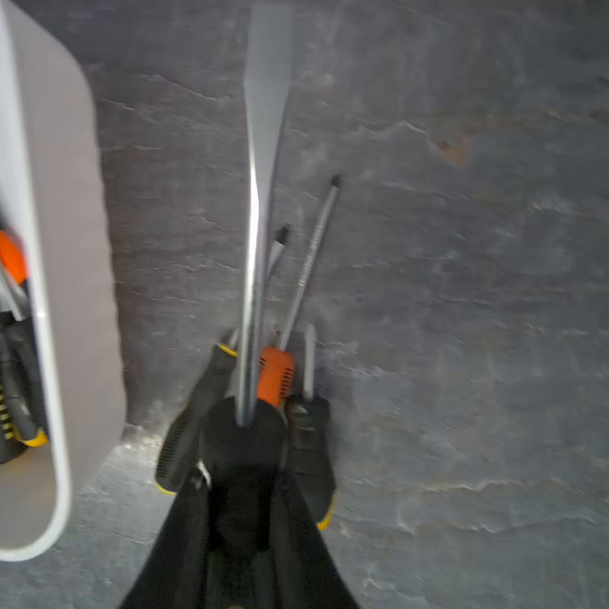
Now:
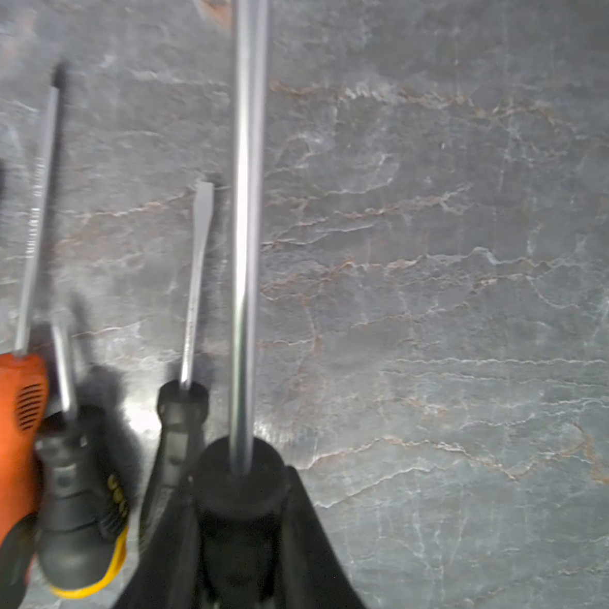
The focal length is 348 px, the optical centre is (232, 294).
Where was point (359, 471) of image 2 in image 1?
[525, 506]
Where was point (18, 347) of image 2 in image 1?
[281, 342]
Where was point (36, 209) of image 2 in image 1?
[310, 256]
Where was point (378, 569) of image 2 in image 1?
out of view
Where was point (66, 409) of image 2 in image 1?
[307, 391]
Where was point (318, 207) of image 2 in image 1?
[505, 281]
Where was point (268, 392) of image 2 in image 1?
[449, 416]
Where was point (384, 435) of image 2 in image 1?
[551, 476]
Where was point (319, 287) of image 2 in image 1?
[501, 340]
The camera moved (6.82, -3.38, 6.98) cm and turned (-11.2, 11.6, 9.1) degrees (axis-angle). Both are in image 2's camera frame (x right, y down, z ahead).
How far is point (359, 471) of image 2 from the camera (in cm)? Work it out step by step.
Match in image 1: (525, 506)
Lens distortion: small, but non-square pixels can throw off triangulation
Depth by eye ≈ 15.9 cm
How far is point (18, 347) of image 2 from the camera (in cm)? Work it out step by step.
Match in image 1: (281, 342)
Lens distortion: small
With the camera's turn undone = (281, 342) rotated by (11.2, -11.6, -9.1) degrees = (212, 271)
Parallax in x = 212 - 18 = 194 px
Pixels from centre = 212 - 232 = -20 px
Depth = (focal length * move right - pixels from centre * move ahead) / parallax = (348 * 6.82 - (-20) * 6.98) / 194 = (2373.36 - (-139.6)) / 194 = 2512.96 / 194 = 13.0 cm
